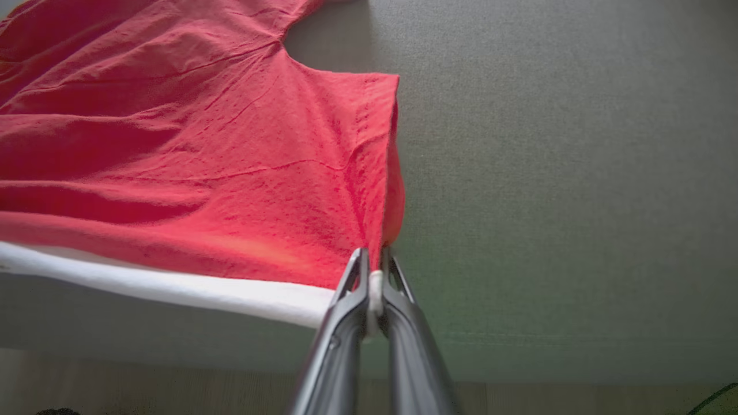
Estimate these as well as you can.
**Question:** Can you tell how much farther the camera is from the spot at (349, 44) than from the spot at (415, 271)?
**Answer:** 2.0 in

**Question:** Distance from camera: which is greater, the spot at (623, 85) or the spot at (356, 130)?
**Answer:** the spot at (623, 85)

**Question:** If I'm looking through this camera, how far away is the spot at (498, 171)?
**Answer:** 7.7 in

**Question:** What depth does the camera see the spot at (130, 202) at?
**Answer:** 6.1 in

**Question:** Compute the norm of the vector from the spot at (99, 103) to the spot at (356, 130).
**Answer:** 7.1 in

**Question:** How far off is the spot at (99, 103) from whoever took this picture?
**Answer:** 7.4 in

